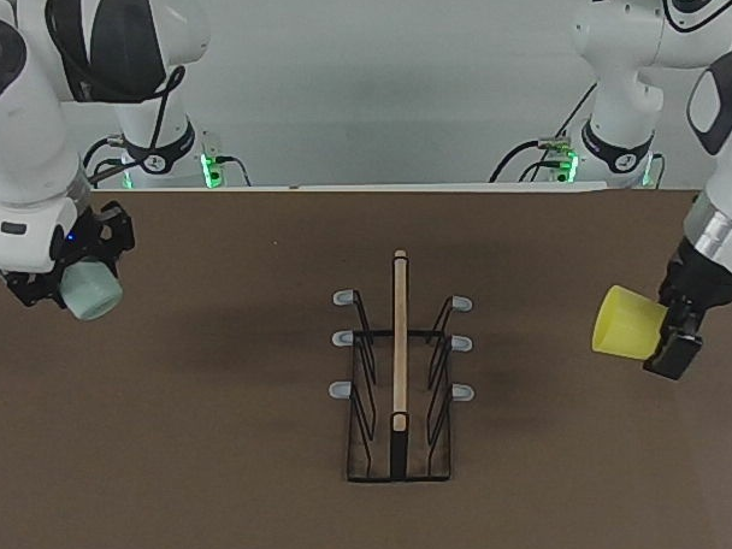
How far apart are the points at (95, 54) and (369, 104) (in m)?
1.29
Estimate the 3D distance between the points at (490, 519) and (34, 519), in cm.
56.0
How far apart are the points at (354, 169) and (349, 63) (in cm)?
33.5
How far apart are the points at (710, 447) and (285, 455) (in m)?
0.56
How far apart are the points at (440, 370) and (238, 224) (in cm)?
42.0
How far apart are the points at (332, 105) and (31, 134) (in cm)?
135.2
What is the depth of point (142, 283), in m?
1.12
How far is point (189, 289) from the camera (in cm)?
111.4
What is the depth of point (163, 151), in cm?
127.4
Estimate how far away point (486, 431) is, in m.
0.99
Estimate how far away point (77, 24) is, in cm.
60.9
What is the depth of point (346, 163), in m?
2.02
